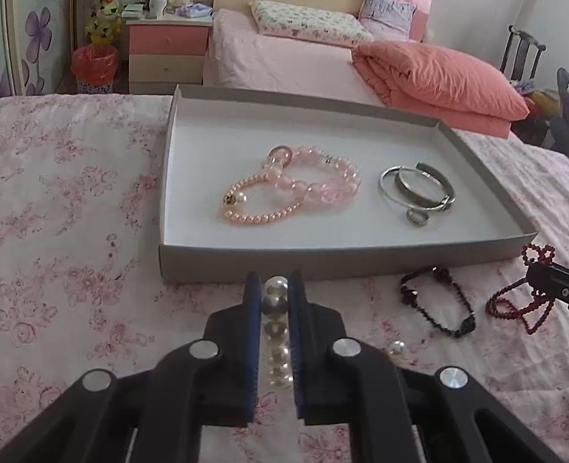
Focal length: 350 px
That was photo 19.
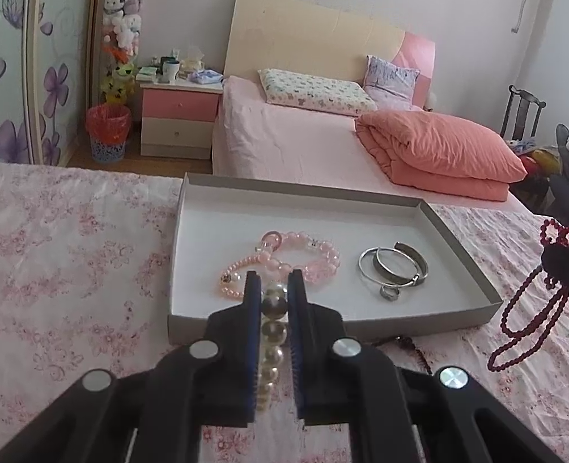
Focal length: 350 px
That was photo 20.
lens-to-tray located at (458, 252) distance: 15.2 inches
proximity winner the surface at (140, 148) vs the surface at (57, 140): the surface at (57, 140)
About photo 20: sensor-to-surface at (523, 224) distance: 22.0 inches
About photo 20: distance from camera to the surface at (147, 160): 73.1 inches
